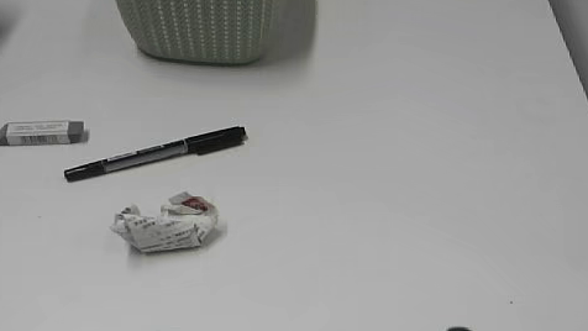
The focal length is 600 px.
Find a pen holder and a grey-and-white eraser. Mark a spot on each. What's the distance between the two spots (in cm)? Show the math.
Pen holder: pixel (204, 21), depth ≈ 49.4 cm
Grey-and-white eraser: pixel (24, 132), depth ≈ 45.5 cm
Gap across the image ≈ 16.0 cm
Depth gap = 49.4 − 45.5 = 3.9 cm
Total distance = √(gap across the image² + depth gap²) = √(16.0² + 3.9²) = 16.5 cm
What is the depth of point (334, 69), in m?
0.551
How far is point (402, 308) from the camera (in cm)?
39.9
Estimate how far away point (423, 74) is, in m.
0.557
